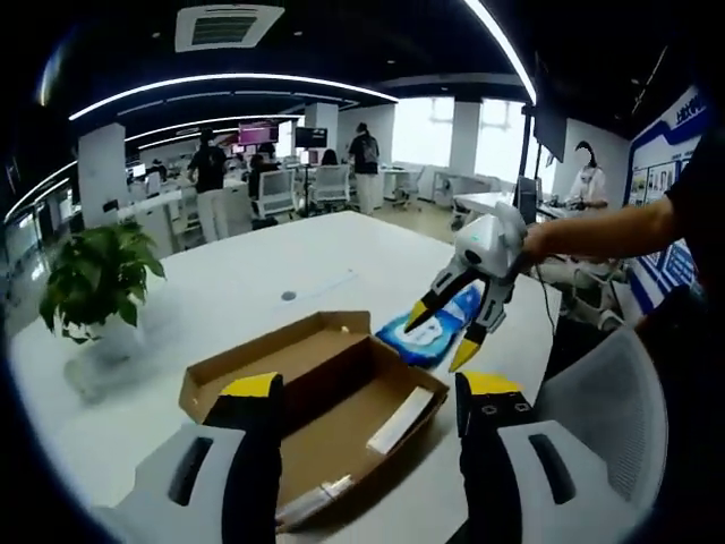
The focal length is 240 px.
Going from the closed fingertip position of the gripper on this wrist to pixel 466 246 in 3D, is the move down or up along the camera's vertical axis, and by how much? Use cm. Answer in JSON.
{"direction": "up", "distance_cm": 7.7}

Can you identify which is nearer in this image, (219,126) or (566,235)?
(566,235)

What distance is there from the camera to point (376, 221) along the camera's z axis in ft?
4.01

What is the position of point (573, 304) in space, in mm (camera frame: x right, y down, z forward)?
(1633, 273, 1414)

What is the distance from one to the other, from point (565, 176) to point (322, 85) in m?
5.55

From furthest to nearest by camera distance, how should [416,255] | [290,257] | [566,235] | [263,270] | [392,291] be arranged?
[416,255] → [290,257] → [263,270] → [392,291] → [566,235]

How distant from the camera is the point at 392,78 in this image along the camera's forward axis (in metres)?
3.84

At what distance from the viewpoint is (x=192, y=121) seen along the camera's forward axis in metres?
3.98

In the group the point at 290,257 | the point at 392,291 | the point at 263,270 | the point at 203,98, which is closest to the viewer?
the point at 392,291

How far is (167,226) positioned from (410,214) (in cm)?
396.3

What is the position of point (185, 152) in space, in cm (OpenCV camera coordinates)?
(-490.2, -310.3, 431.7)

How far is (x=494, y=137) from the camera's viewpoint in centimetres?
395.5

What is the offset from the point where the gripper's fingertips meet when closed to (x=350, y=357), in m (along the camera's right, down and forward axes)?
(-0.029, 0.083, 0.227)

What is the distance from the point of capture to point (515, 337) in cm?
48.9

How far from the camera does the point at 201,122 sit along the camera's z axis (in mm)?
4212

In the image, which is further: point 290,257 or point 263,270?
point 290,257

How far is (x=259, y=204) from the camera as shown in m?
2.45

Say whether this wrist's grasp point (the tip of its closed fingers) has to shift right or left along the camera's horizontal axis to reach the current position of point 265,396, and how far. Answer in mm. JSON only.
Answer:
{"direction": "left", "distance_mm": 40}

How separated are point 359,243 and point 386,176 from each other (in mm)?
4297

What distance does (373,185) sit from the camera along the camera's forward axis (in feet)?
13.01

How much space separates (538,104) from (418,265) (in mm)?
761

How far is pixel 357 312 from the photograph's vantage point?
0.40 metres

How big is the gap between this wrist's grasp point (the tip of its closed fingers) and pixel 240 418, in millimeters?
75

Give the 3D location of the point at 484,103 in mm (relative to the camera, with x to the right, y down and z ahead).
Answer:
(2398, -3540, 3781)

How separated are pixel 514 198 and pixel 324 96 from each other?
20.075ft

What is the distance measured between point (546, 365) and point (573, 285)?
1.51 m
